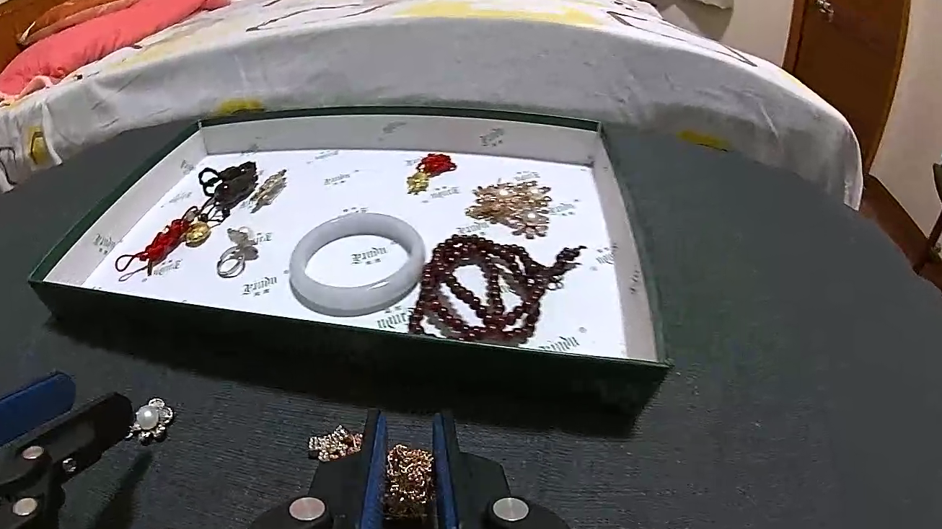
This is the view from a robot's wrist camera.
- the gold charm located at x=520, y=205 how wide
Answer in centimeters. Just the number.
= 5
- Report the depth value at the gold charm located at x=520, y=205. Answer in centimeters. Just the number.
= 25
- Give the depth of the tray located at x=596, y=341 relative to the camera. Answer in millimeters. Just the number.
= 184
